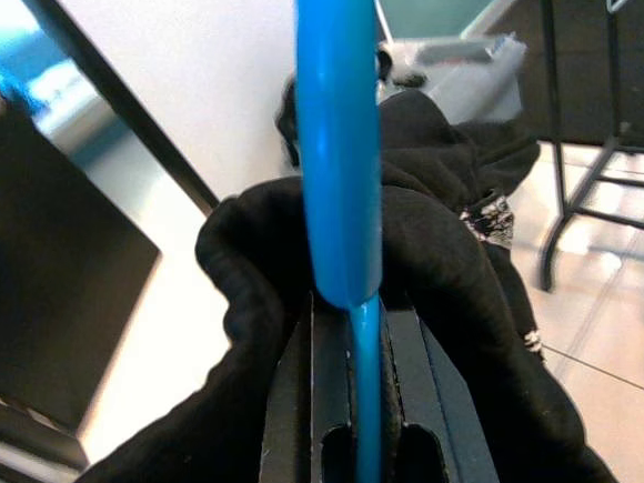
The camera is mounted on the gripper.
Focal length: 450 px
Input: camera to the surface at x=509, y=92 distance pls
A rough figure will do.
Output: ~101 centimetres
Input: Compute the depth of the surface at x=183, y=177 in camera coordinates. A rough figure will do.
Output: ~111 centimetres
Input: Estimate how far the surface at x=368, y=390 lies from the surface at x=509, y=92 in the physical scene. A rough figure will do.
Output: ~109 centimetres
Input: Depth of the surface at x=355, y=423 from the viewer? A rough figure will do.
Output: ~7 centimetres
